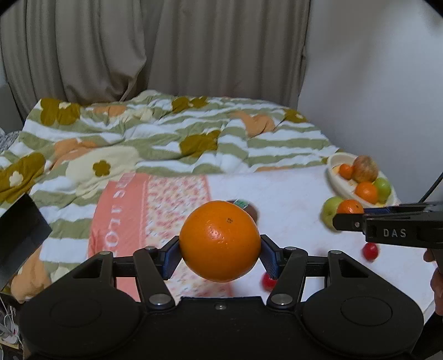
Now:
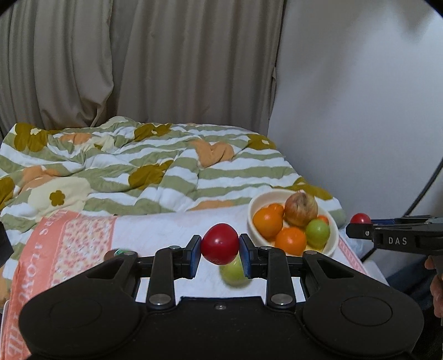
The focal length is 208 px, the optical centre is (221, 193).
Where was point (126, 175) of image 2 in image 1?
[176, 143]
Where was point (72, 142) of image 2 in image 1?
[107, 114]
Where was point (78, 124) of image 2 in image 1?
[106, 99]
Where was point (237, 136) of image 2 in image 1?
[273, 110]
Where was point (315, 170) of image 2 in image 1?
[347, 144]
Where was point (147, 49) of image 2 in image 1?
[178, 24]
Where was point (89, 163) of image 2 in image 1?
[130, 134]
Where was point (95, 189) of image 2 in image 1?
[143, 157]
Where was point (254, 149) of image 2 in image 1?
[292, 122]
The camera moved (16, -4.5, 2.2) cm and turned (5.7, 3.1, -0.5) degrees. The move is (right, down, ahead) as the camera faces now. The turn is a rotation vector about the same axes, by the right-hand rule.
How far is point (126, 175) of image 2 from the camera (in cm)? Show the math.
In image 1: (176, 143)
Lens distortion: too large to triangulate
Estimated depth ~ 76.0 cm
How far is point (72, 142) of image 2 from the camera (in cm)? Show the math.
In image 1: (107, 114)
Lens distortion: too large to triangulate
Estimated depth ~ 83.8 cm
